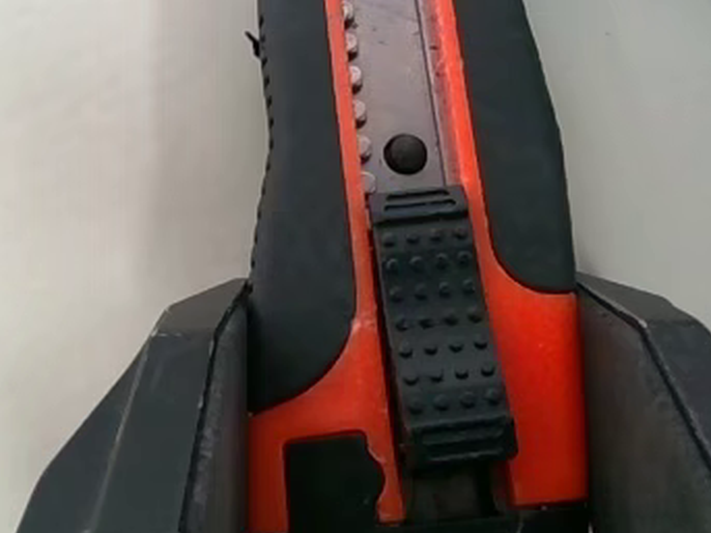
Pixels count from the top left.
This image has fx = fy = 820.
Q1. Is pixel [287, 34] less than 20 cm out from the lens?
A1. Yes.

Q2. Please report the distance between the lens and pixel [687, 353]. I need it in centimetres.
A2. 7.4 cm or so.

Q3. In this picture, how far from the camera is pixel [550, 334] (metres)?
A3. I'd estimate 0.088 m.

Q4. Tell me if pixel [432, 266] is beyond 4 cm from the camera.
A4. Yes.

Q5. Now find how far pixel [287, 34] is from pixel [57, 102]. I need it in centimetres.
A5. My estimate is 3.3 cm.

